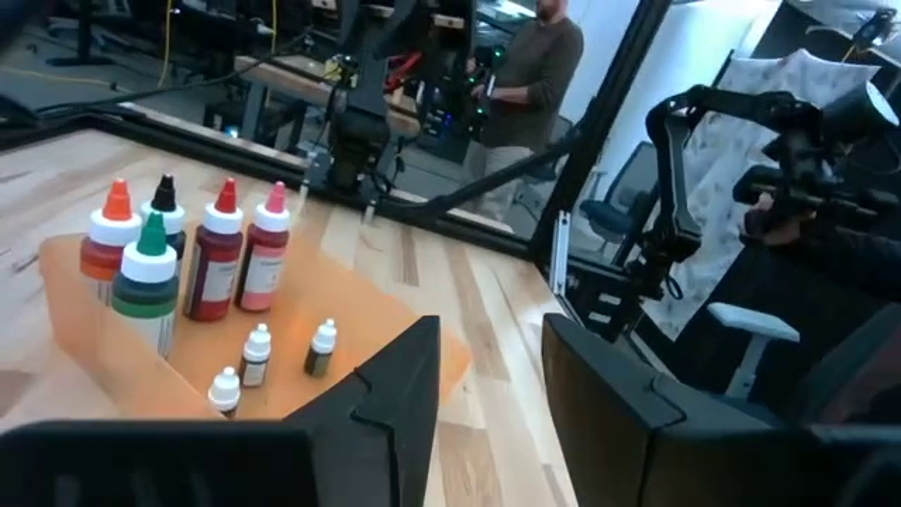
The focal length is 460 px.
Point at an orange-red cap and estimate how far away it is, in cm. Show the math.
Position in the image: (117, 209)
Endpoints: (116, 179), (116, 220)
Apparent size = 220 − 179 = 41 px
Real size ≈ 2.6 cm
Depth = focal length × real size / apparent size = 460 × 2.6 / 41 = 29.2 cm
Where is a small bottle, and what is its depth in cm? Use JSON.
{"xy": [258, 345], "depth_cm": 32.9}
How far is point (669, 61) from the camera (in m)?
3.530
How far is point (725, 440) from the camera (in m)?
0.044
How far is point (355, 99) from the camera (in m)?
0.694
